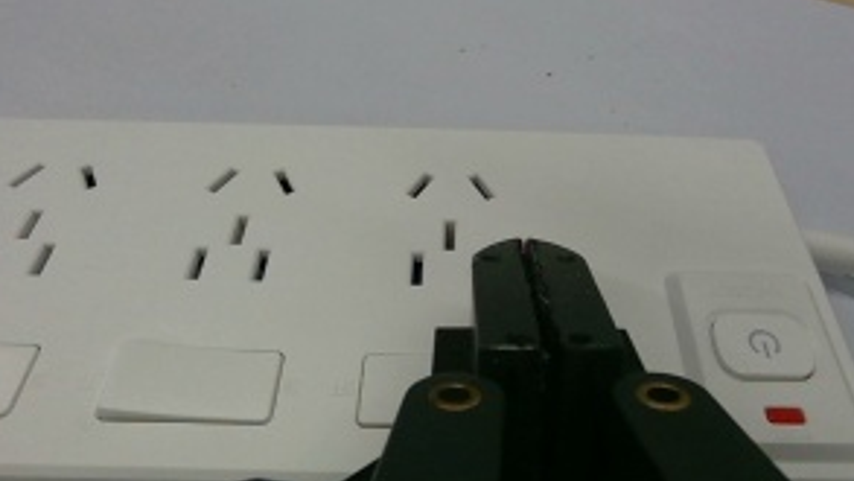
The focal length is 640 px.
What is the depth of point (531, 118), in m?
0.193
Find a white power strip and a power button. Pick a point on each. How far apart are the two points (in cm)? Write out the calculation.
White power strip: at (158, 295), depth ≈ 12.1 cm
Power button: at (762, 342), depth ≈ 11.5 cm
Offset in the image plane ≈ 11.3 cm
Depth offset = 12.1 − 11.5 = 0.6 cm
Distance = √(offset in the image plane² + depth offset²) = √(11.3² + 0.6²) = 11.3 cm
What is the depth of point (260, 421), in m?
0.105
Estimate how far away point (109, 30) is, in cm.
21.7
